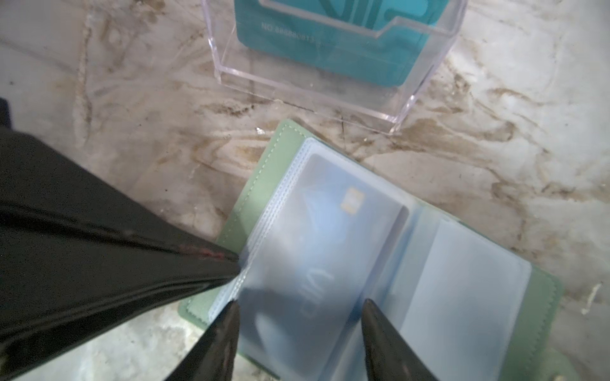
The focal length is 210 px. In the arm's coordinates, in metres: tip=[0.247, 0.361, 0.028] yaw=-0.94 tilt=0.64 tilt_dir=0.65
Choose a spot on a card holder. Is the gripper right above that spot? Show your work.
Card holder: at (261, 172)
Where the gripper would land: (298, 307)
Offset right in the picture ≈ -0.018 m
Offset up in the picture ≈ 0.060 m
Picture right, in the arm's axes = (cos(yaw), sin(yaw)) = (cos(-0.94), sin(-0.94)) = (0.590, -0.808)
Picture up, in the arm's axes = (-sin(yaw), cos(yaw)) = (0.808, 0.590)
Move = offset right · picture right + offset up · picture up = -0.018 · (0.590, -0.808) + 0.060 · (0.808, 0.590) = (0.038, 0.050) m
New position = tip + move = (0.247, 0.361) + (0.038, 0.050) = (0.285, 0.411) m
Distance to move = √(0.038² + 0.050²) = 0.063 m
Lined up (within 0.02 m)? 0.063 ≥ 0.02, so no
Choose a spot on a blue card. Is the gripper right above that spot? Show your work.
Blue card: at (329, 215)
Where the gripper would land: (298, 307)
Offset right in the picture ≈ 0.016 m
Offset up in the picture ≈ 0.039 m
Picture right, in the arm's axes = (cos(yaw), sin(yaw)) = (cos(-0.94), sin(-0.94)) = (0.590, -0.808)
Picture up, in the arm's axes = (-sin(yaw), cos(yaw)) = (0.808, 0.590)
Move = offset right · picture right + offset up · picture up = 0.016 · (0.590, -0.808) + 0.039 · (0.808, 0.590) = (0.041, 0.010) m
New position = tip + move = (0.247, 0.361) + (0.041, 0.010) = (0.288, 0.371) m
Distance to move = √(0.041² + 0.010²) = 0.042 m
Lined up (within 0.02 m)? 0.042 ≥ 0.02, so no
